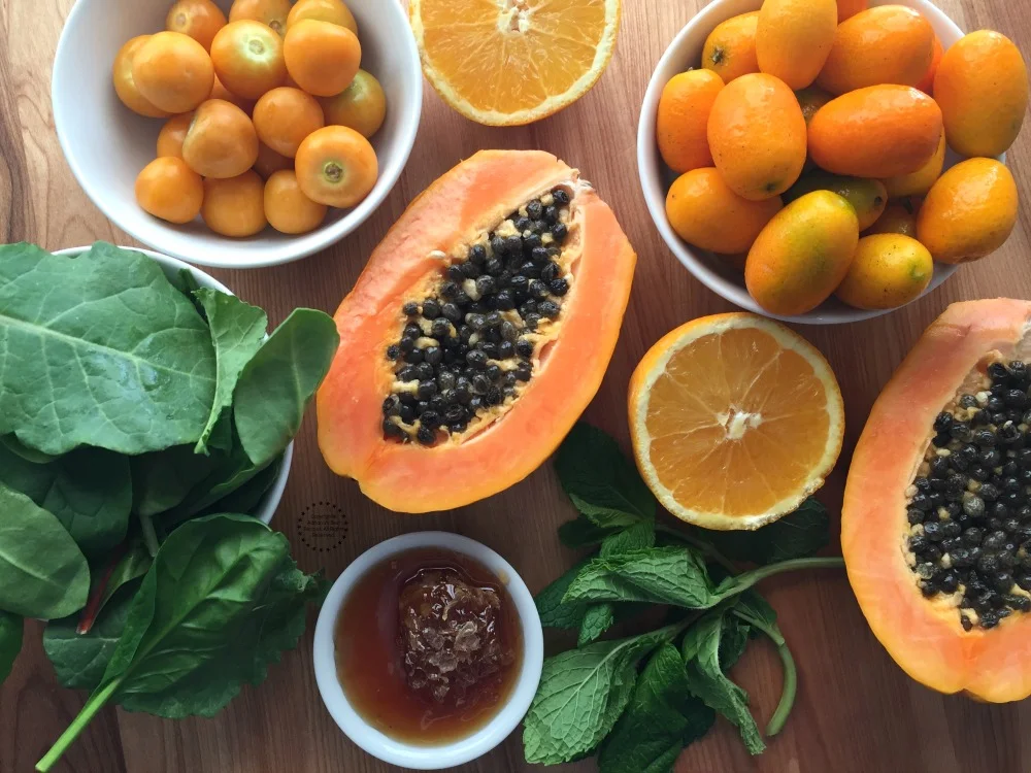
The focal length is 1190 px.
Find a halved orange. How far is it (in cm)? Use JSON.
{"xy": [734, 419], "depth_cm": 45.9}
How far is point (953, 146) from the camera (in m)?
0.443
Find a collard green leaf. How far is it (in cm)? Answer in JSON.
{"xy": [208, 617], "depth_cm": 40.0}
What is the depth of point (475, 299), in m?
0.444
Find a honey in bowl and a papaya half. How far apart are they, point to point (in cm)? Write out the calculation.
Honey in bowl: pixel (429, 645), depth ~ 45.4 cm
Papaya half: pixel (474, 333), depth ~ 44.4 cm
Offset across the image ~ 12.0 cm
Depth offset = 45.4 - 44.4 = 1.0 cm
Total distance = sqrt(offset across the image**2 + depth offset**2) = sqrt(12.0**2 + 1.0**2) = 12.0 cm
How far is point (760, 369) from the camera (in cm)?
45.8
